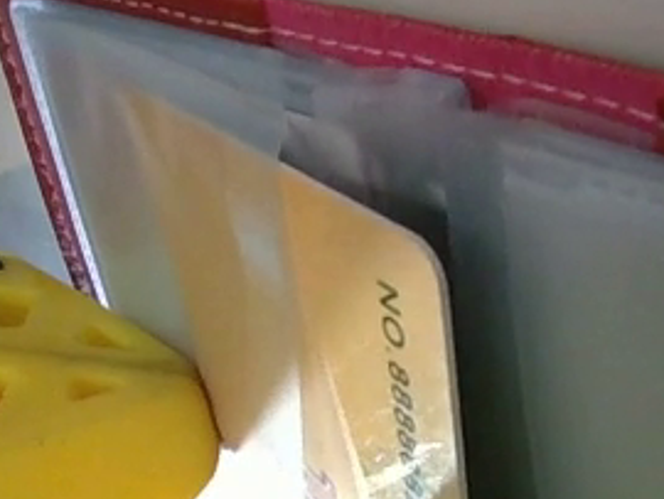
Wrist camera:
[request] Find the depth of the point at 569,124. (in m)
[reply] 0.069 metres
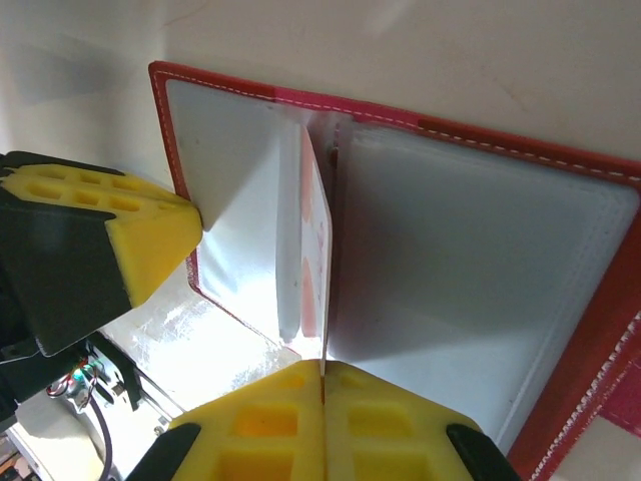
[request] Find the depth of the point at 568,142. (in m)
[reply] 0.077 metres
